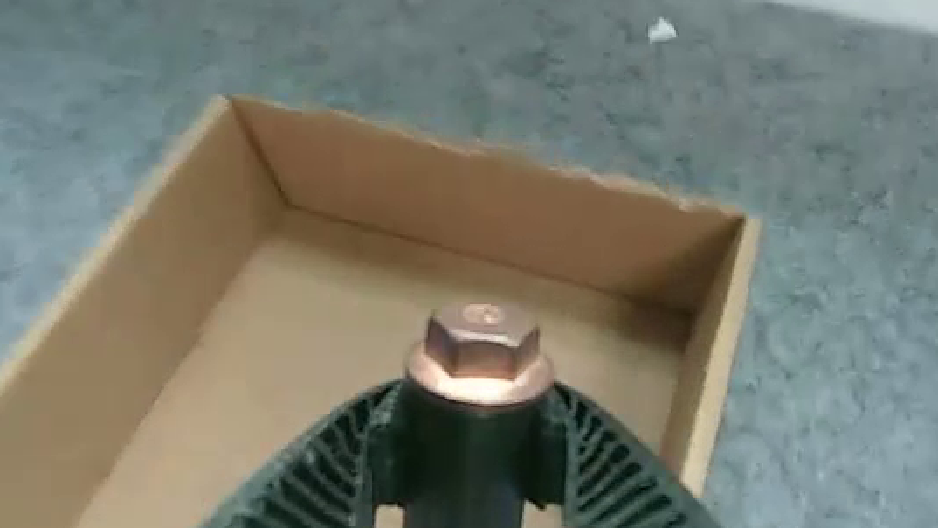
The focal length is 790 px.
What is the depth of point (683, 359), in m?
0.221
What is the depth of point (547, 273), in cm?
23.9
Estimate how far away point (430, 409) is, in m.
0.109
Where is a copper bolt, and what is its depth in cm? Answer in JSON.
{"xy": [481, 359], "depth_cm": 10.8}
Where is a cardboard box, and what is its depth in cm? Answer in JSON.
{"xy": [266, 282], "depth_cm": 24.5}
